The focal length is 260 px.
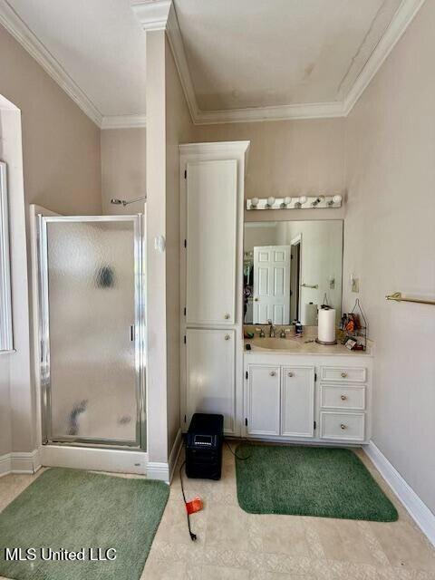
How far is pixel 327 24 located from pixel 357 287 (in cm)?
185

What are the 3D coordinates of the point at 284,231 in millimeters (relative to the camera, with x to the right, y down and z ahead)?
(635, -557, 2471)

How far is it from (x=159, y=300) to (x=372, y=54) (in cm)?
233

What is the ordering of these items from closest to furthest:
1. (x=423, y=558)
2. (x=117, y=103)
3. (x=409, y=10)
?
(x=423, y=558) → (x=409, y=10) → (x=117, y=103)

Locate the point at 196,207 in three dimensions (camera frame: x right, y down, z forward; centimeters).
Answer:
(-17, -64, 202)

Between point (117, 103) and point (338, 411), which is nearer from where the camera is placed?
point (338, 411)

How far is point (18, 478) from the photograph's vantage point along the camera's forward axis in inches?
68.9

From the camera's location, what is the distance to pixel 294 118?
8.08 feet

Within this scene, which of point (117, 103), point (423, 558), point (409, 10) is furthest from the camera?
point (117, 103)

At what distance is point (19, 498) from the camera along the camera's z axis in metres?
1.58

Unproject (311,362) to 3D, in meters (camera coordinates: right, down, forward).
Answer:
(0.73, 0.57, 2.02)

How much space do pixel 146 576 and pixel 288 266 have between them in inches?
87.8

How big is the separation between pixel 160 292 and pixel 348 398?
5.39ft

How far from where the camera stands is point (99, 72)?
204cm

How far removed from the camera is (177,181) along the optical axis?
1951 mm

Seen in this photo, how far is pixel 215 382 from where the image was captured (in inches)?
82.4

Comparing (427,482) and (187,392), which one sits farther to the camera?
(187,392)

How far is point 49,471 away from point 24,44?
290 centimetres

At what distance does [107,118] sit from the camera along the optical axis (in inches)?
101

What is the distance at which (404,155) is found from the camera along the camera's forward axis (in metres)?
1.61

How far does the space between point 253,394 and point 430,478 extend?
1.11 metres

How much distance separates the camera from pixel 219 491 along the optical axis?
1.64m
